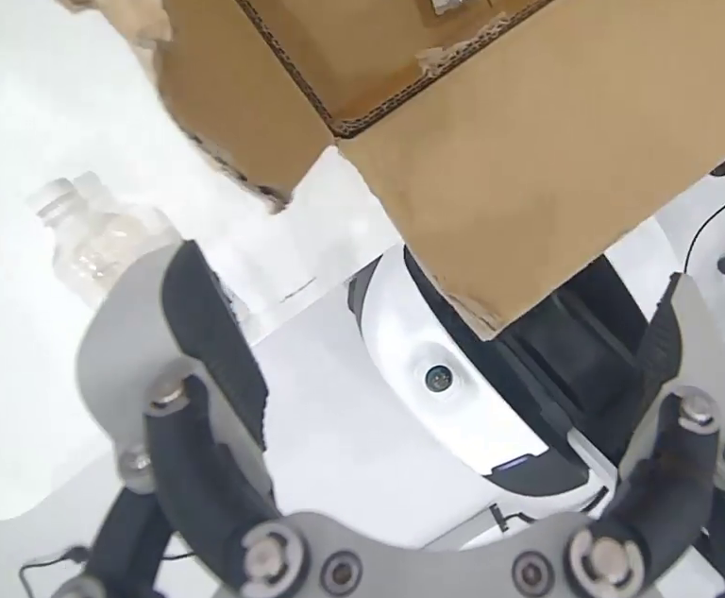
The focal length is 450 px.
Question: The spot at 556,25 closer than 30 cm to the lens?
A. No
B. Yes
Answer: B.

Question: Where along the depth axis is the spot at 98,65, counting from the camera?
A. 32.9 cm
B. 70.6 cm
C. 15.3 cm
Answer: A.

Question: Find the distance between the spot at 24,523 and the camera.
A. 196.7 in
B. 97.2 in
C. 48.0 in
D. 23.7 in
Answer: C.

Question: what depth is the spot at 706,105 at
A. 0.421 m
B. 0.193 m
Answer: B.

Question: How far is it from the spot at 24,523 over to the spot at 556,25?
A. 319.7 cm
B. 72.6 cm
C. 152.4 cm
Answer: C.

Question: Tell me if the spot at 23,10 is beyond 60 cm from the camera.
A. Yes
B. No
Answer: B.

